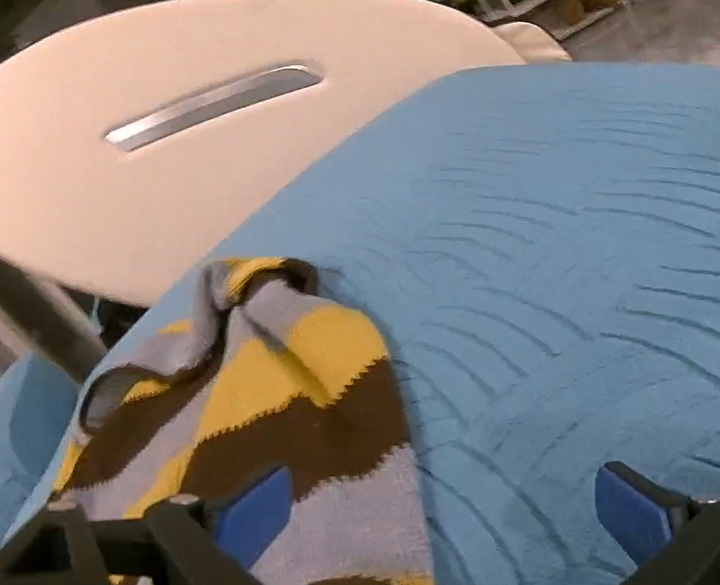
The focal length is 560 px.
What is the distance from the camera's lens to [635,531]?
0.101 meters

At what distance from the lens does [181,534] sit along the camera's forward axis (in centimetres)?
8.2

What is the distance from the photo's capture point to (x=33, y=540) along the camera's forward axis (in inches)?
3.00

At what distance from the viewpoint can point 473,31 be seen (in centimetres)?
96.7

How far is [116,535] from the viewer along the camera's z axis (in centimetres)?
8.4

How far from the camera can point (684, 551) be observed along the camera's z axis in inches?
2.56
